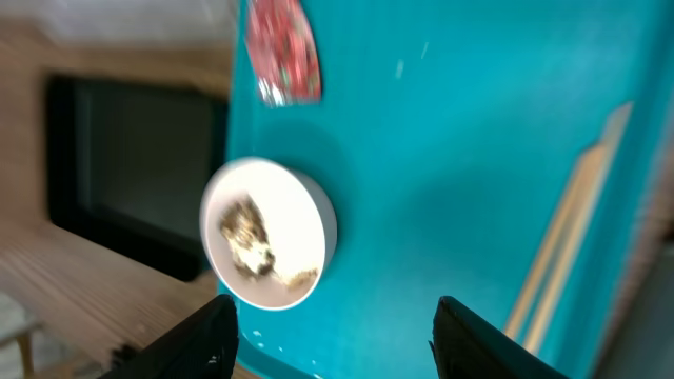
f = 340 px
1. Along the approach axis only, how far from the fingertips to the bowl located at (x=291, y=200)? Tell me briefly.
Approx. 7.3 inches.
2. How far is the bowl displaced sideways from the gripper fingers? Tell me briefly.
Estimate: 1.5 inches to the left.
